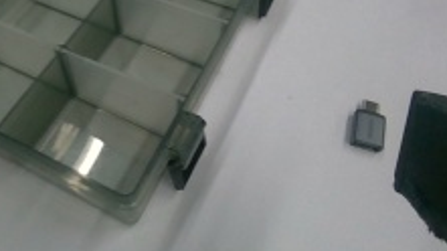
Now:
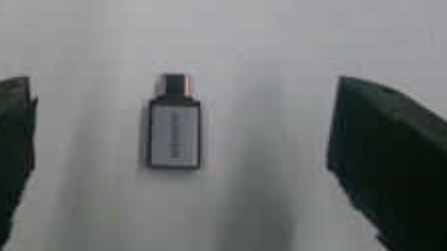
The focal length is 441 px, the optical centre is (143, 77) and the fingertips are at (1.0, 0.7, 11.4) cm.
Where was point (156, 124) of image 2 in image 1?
[360, 122]
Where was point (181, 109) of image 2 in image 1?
[375, 117]
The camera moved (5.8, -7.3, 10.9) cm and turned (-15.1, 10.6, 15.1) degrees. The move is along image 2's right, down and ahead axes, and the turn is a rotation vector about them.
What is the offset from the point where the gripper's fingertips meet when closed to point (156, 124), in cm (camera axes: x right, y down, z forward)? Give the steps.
Match in image 1: (360, 122)
Lens distortion: small
Without the rotation = (360, 122) rotated by (15.1, -10.6, -15.1) degrees = (259, -38)
Shift in y = -38 - 124 = -162 px
Pixels from centre = -38 - 77 = -115 px
Depth = (focal length * move down - pixels from centre * move ahead) / shift = (441 * (-7.3) - (-115) * 10.9) / (-162) = (-3219.3 - (-1253.5)) / (-162) = -1965.8 / (-162) = 12.1 cm
Right of the camera = (x - centre x) * depth / focal length = (156 - 143) * 12.1 / 441 = 0.4 cm
Down from the camera = (y - centre y) * depth / focal length = (124 - 77) * 12.1 / 441 = 1.3 cm
From the fingertips = (right, down, depth) - fingertips = (0.4, 1.3, 12.1) - (1.0, 0.7, 11.4) = (-0.6, 0.6, 0.7) cm
Between the fingers? maybe
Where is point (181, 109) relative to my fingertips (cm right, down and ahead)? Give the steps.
Match in image 1: (375, 117)
Lens distortion: small
Without the rotation = (375, 117) rotated by (15.1, -10.6, -15.1) degrees = (272, -47)
Shift in y = -47 - 109 = -156 px
Pixels from centre = -47 - 77 = -124 px
Depth = (focal length * move down - pixels from centre * move ahead) / shift = (441 * (-7.3) - (-124) * 10.9) / (-156) = (-3219.3 - (-1351.6)) / (-156) = -1867.7 / (-156) = 12.0 cm
Right of the camera = (x - centre x) * depth / focal length = (181 - 143) * 12.0 / 441 = 1.0 cm
Down from the camera = (y - centre y) * depth / focal length = (109 - 77) * 12.0 / 441 = 0.9 cm
From the fingertips = (right, down, depth) - fingertips = (1.0, 0.9, 12.0) - (1.0, 0.7, 11.4) = (0.0, 0.2, 0.6) cm
Between the fingers? maybe
